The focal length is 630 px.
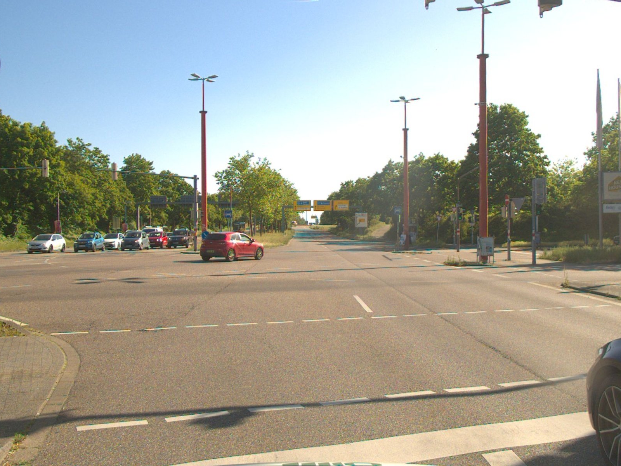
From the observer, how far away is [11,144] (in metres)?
62.7

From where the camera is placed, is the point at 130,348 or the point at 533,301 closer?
the point at 130,348

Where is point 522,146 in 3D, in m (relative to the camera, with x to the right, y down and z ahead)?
(21.69, -8.42, 64.44)

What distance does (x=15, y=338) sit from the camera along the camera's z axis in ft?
30.0

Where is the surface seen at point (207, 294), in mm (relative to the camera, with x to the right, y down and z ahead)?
(-2532, 1429, 15293)

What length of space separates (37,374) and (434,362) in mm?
4609

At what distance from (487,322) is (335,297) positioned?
15.1ft

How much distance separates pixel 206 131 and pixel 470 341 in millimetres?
40928

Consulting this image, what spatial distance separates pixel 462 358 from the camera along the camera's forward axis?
7.92 metres

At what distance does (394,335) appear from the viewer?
9.62 meters

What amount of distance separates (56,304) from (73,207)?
64.5 metres

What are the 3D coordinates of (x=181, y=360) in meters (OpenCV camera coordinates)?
(-1.58, 1.50, 7.71)

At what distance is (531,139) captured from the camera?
66.3 meters

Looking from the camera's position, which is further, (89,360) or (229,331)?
(229,331)

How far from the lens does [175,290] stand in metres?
16.3

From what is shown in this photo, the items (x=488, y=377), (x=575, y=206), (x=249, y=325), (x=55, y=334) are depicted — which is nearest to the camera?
(x=488, y=377)

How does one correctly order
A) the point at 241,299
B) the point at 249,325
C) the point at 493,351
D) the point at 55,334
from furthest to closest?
1. the point at 241,299
2. the point at 249,325
3. the point at 55,334
4. the point at 493,351

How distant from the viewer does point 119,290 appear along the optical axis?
16.2m

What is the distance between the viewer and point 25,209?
67.8 m

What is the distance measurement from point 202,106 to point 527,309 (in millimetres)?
38493

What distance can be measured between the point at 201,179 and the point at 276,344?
131 feet

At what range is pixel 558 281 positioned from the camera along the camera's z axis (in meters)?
19.7

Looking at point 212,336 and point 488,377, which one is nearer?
point 488,377
